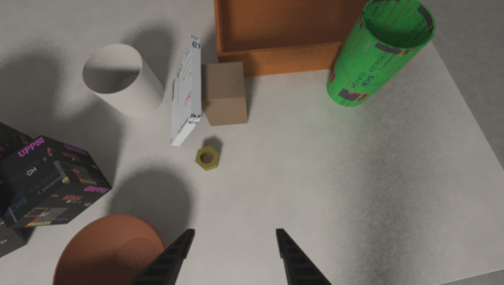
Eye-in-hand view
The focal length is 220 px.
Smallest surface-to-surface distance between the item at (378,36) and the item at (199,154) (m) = 0.248
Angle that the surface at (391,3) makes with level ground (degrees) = 90
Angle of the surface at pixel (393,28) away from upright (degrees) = 1
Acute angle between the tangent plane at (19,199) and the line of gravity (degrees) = 90
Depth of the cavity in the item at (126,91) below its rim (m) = 0.084
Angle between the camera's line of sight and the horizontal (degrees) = 72
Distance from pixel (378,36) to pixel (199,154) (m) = 0.367
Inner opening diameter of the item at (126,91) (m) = 0.097
